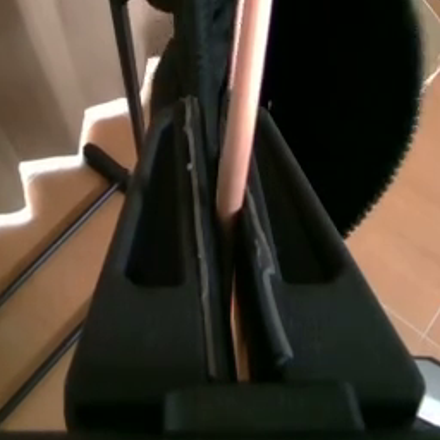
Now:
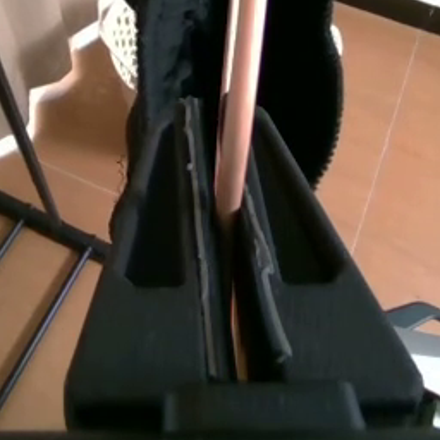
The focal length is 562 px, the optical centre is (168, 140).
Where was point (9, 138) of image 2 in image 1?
[121, 100]
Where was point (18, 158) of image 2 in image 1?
[126, 122]
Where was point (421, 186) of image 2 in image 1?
out of view
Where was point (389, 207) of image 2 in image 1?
out of view
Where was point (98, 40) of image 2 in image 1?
hidden
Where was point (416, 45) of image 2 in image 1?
out of view
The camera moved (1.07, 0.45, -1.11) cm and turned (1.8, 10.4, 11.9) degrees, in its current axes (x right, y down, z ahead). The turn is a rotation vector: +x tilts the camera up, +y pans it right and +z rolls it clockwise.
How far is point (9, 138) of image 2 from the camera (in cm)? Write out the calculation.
Same point in image 1: (121, 100)
Lens distortion: small
With the camera's turn undone = (121, 100) rotated by (-1.8, -10.4, -11.9) degrees = (11, 138)
Shift in x = 11 − 9 = 2 px, too small to triangulate
Estimated depth ≈ 131.2 cm
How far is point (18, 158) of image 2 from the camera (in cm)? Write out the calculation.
Same point in image 1: (126, 122)
Lens distortion: small
With the camera's turn undone = (126, 122) rotated by (-1.8, -10.4, -11.9) degrees = (21, 159)
Shift in x = 21 − 18 = 3 px, too small to triangulate
Estimated depth ≈ 131.5 cm
